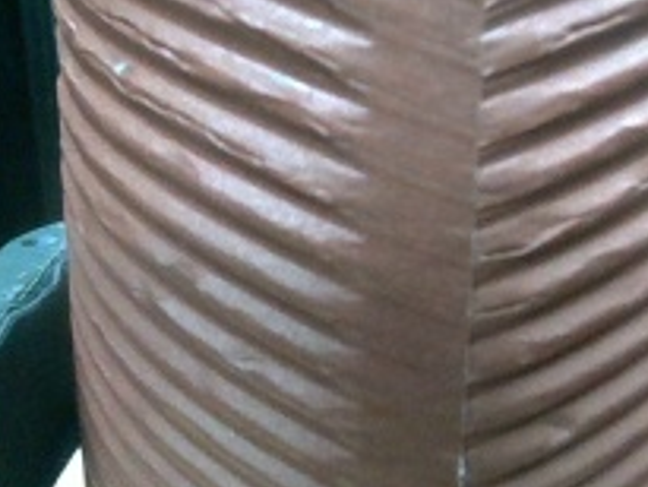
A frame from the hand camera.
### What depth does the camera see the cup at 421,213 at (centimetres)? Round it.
~5 cm

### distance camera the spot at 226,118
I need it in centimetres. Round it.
~5 cm

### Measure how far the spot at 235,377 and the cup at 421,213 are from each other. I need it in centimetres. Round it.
~2 cm

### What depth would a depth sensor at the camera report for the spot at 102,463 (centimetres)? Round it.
~7 cm

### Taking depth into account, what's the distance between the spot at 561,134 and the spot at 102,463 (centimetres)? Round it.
~5 cm

